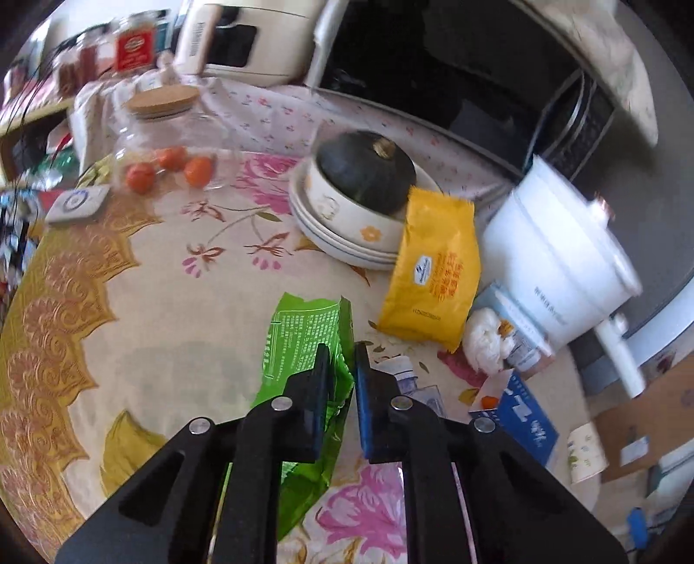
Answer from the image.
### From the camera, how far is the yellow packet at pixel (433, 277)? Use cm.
21.4

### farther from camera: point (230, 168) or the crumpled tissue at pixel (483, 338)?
point (230, 168)

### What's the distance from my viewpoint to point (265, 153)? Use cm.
34.5

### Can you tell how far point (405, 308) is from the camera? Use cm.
22.0

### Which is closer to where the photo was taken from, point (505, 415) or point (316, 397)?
point (316, 397)

